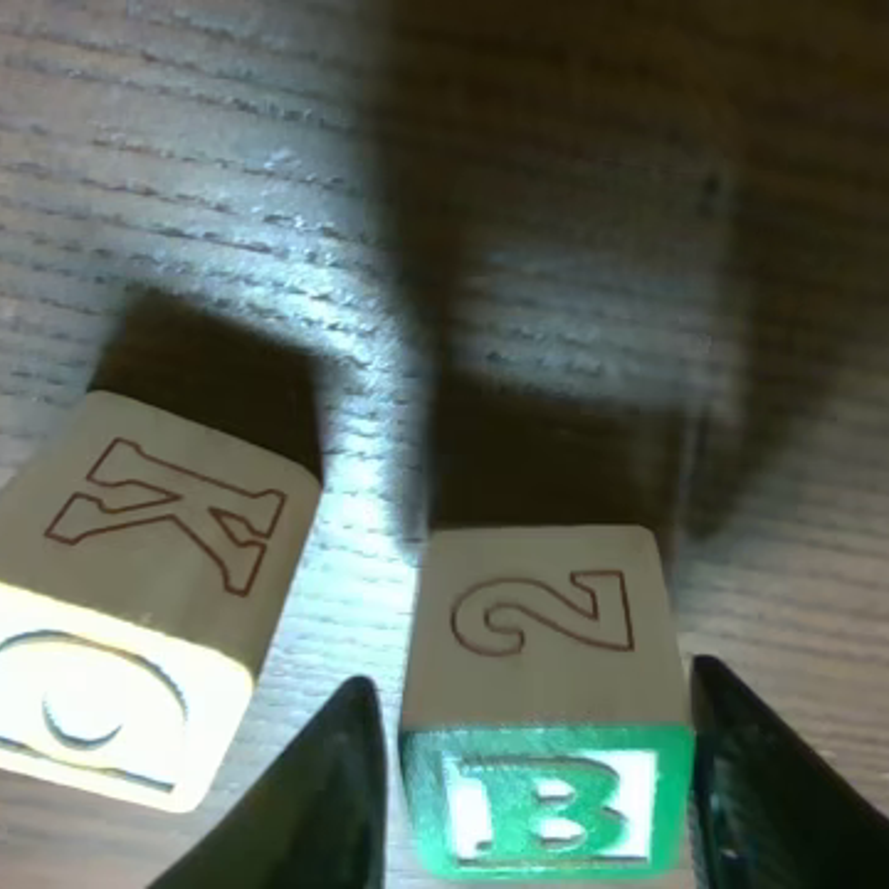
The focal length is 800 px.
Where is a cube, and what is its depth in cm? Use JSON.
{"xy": [546, 719], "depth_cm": 8.1}
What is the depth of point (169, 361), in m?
0.091
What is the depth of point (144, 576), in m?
0.077
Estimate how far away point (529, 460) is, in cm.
9.8
